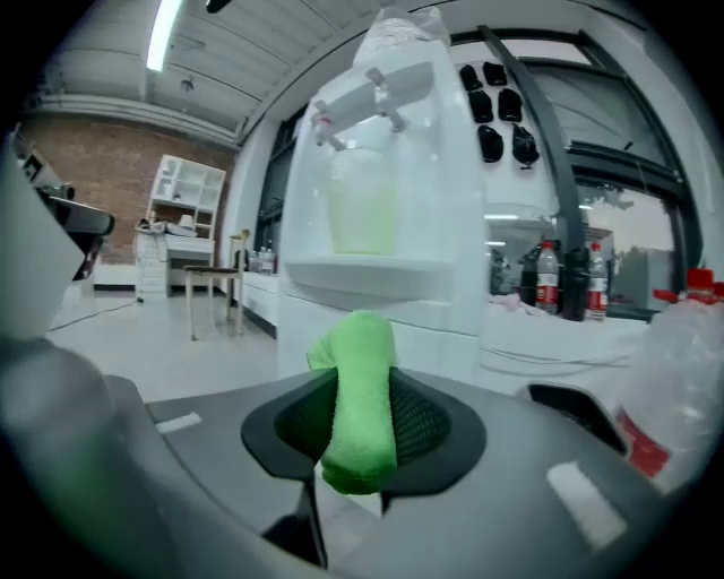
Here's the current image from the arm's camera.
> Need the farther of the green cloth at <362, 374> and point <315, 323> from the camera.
Point <315, 323>.
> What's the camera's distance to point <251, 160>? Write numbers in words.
One hundred sixty-two centimetres.
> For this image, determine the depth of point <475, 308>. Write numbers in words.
Eleven centimetres.
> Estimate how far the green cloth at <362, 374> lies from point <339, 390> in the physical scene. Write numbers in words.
Two centimetres.
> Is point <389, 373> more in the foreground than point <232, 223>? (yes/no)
Yes.
